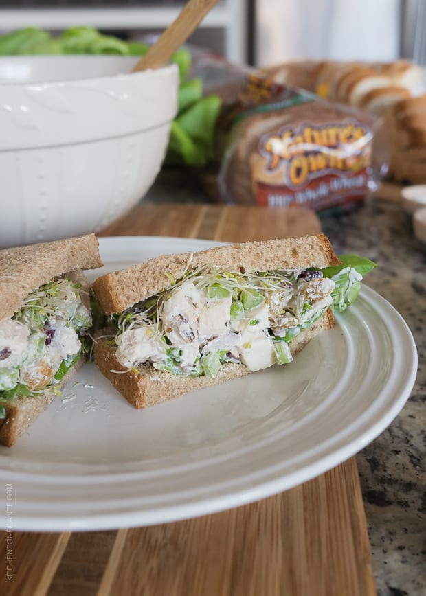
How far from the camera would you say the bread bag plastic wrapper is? 0.652 m.
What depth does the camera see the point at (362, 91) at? 0.815 m.
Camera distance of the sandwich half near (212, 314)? 0.418 m.
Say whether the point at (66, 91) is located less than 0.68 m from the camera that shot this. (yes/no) Yes.
